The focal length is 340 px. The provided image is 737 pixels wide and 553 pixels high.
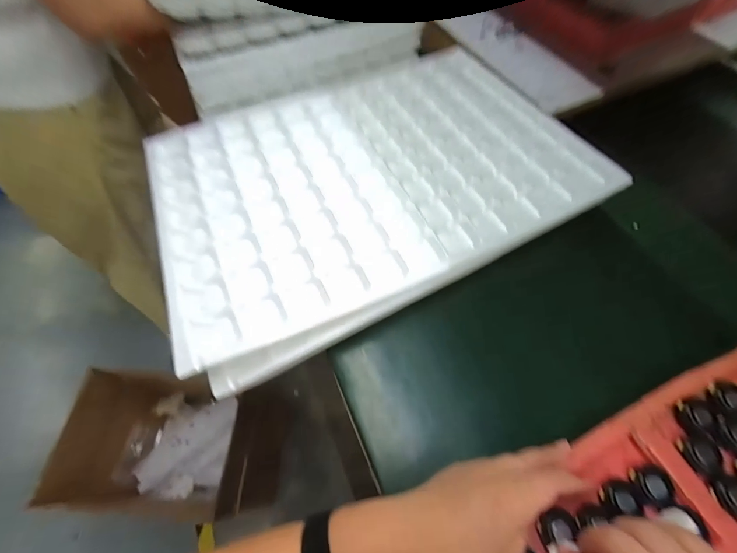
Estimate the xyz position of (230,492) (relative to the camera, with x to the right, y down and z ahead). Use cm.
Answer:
(-27.0, 42.4, 66.4)

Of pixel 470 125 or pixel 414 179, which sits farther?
pixel 470 125

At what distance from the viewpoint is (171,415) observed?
97.2 centimetres

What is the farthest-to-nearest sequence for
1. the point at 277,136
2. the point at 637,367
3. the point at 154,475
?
the point at 154,475 > the point at 277,136 > the point at 637,367

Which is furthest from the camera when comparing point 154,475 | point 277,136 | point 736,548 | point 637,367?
point 154,475

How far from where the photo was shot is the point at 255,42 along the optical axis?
455mm

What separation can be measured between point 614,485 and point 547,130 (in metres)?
0.395

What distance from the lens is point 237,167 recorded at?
43.7 cm

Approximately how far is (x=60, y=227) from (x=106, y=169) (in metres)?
0.150

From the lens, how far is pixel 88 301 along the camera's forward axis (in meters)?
1.567

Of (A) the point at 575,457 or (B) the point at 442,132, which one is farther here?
(B) the point at 442,132

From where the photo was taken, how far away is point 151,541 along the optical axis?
1.123m

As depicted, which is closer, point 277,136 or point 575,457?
point 575,457

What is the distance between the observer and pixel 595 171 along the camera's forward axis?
15.59 inches

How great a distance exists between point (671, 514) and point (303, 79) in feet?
2.032

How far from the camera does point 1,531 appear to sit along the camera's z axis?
4.038 feet

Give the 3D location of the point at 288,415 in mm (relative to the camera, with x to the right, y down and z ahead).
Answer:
(-246, 425, 1038)

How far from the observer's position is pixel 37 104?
0.461 m

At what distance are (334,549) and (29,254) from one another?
6.243ft

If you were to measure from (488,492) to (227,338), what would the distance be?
0.256 metres

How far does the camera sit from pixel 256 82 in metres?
0.486

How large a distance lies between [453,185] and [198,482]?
3.202ft

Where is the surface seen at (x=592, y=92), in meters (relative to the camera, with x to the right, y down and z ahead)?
(0.303, -0.249, 0.458)
